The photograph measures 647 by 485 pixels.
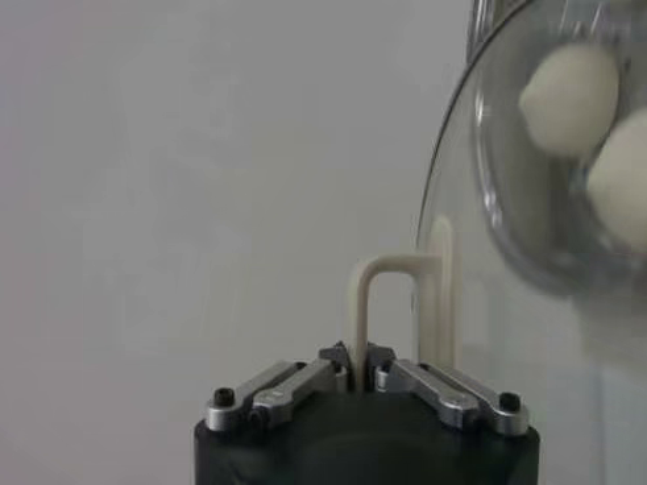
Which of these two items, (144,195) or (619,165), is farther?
(144,195)

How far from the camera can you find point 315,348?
524mm

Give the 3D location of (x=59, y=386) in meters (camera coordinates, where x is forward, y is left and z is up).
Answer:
(0.534, 0.321, -0.176)

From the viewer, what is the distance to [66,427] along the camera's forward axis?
53.2 centimetres

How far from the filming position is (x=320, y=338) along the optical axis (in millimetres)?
524

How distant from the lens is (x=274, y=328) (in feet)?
1.73

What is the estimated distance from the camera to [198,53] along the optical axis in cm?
54.2

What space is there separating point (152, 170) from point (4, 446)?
380mm

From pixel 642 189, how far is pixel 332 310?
0.37 metres

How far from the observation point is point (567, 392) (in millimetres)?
501

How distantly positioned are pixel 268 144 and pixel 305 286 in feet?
0.59

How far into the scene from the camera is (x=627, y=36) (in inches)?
10.39

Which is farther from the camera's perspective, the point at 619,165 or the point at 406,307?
the point at 406,307

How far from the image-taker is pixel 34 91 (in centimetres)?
55.4

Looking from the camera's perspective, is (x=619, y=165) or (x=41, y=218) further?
(x=41, y=218)

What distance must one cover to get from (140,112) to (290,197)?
21.6 centimetres

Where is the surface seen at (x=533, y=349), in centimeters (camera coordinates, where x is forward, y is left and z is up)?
(49.9, -24.7, -12.6)

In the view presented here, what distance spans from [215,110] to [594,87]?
41.5 cm

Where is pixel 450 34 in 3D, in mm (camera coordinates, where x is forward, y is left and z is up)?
(524, -155, 254)

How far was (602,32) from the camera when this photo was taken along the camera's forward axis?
280mm

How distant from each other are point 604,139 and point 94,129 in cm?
54.9
